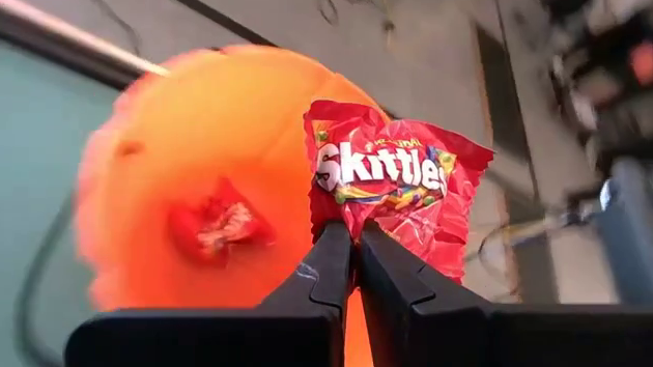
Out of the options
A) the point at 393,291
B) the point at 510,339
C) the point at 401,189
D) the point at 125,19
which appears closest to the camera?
the point at 510,339

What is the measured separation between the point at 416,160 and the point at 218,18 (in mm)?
1648

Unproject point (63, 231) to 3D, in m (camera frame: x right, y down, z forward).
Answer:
(-0.169, 0.031, 0.216)

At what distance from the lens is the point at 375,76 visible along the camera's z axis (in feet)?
6.786

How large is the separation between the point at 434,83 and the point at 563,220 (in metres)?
2.054

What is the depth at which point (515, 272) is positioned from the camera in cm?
213.3

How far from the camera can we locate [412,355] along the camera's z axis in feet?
0.203

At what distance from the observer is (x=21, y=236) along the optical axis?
0.669ft

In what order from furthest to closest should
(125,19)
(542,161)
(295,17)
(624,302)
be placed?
(542,161) → (295,17) → (125,19) → (624,302)

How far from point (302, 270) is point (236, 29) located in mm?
1681

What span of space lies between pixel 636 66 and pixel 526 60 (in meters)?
0.956

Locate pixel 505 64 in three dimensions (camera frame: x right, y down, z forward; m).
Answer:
(1.814, -1.203, 3.417)

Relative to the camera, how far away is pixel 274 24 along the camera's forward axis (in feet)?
5.642

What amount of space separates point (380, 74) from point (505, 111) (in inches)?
60.57

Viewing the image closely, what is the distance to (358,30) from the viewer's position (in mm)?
2133

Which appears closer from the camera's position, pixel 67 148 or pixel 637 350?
pixel 637 350

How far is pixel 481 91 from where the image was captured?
2.860 metres

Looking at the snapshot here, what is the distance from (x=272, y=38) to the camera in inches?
65.85

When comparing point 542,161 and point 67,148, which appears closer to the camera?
point 67,148

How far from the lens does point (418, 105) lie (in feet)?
7.300

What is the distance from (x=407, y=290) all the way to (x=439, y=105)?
8.252 feet

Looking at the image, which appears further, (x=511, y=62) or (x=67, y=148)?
(x=511, y=62)

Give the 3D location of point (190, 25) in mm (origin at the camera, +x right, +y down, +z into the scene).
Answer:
(-565, -656, 1401)
